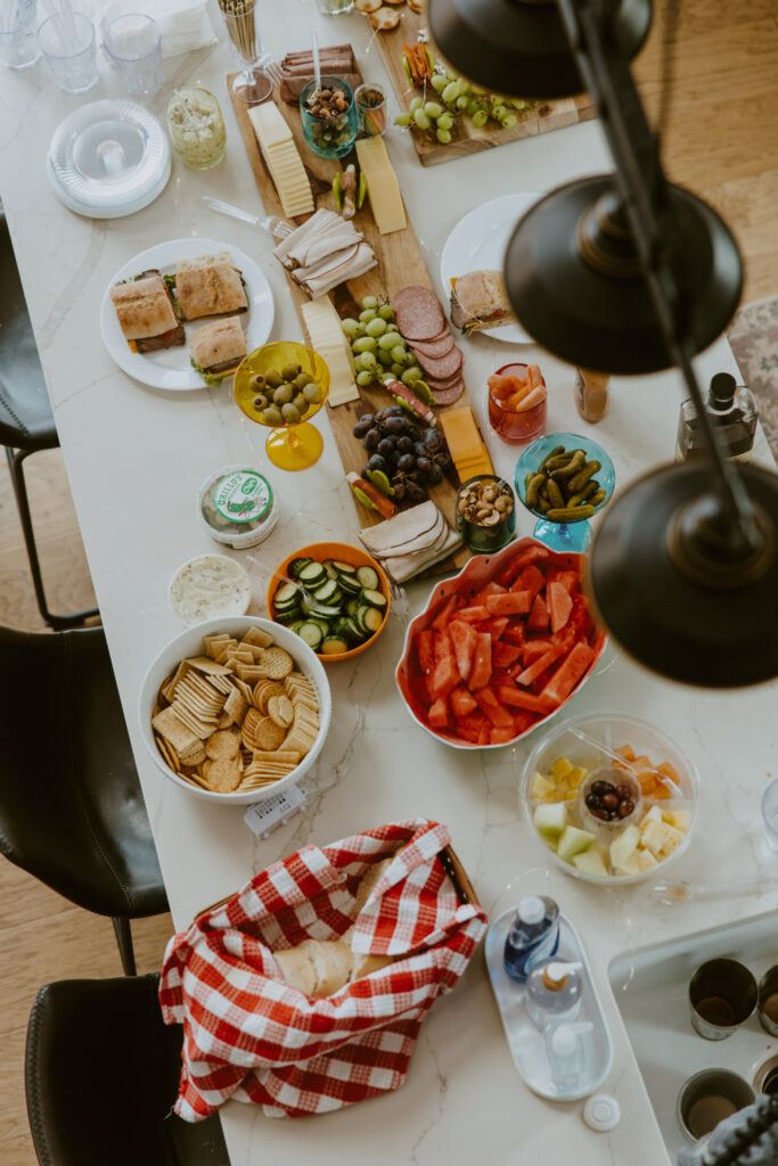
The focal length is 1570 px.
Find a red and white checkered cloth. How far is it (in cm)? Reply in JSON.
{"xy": [300, 1026], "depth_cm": 187.1}
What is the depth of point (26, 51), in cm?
255.5
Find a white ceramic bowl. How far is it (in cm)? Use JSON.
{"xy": [196, 648], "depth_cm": 211.1}
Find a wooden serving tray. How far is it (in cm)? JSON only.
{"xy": [370, 284], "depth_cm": 239.1}
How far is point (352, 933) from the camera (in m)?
1.99
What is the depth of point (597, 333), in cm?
147.9
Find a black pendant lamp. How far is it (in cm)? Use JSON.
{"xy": [611, 282], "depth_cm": 147.7}
